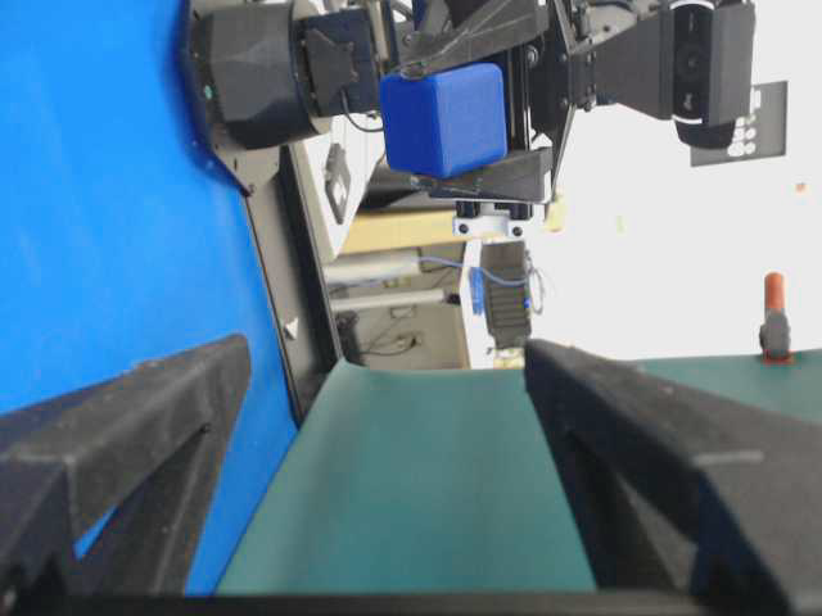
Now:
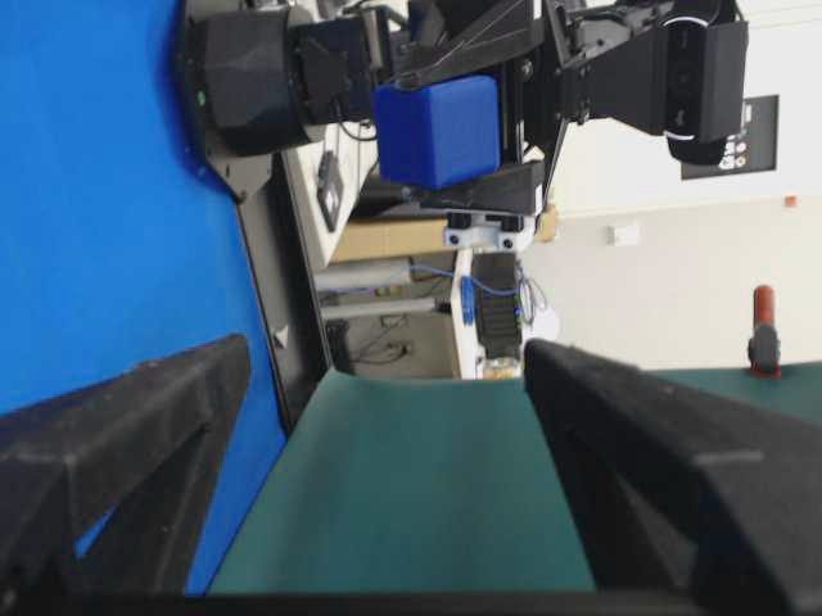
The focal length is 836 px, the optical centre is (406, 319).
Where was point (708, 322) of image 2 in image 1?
[718, 310]
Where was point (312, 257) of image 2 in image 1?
[321, 248]
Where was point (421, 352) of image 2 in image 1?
[431, 343]
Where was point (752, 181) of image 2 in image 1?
[761, 167]
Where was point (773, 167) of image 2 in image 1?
[783, 153]
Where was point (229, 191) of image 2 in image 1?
[237, 185]
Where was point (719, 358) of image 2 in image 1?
[730, 346]
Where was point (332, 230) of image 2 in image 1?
[340, 221]
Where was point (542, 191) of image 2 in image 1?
[550, 180]
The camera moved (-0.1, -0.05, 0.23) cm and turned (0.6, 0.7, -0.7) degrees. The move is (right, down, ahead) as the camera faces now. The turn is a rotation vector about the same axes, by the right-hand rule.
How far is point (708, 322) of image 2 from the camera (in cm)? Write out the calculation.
Same point in image 1: (718, 310)
Lens distortion: small
With the camera's turn undone = (718, 310) rotated by (-0.6, -0.7, 0.7) degrees = (706, 323)
Shift in x = 706 − 708 = -2 px, too small to triangulate
Depth ≈ 294.4 cm
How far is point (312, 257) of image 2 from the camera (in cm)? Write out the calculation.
Same point in image 1: (321, 248)
Lens distortion: small
With the camera's turn undone = (321, 248) rotated by (-0.6, -0.7, 0.7) degrees = (312, 256)
Shift in y = 256 − 257 = -1 px, too small to triangulate
Depth ≈ 117.3 cm
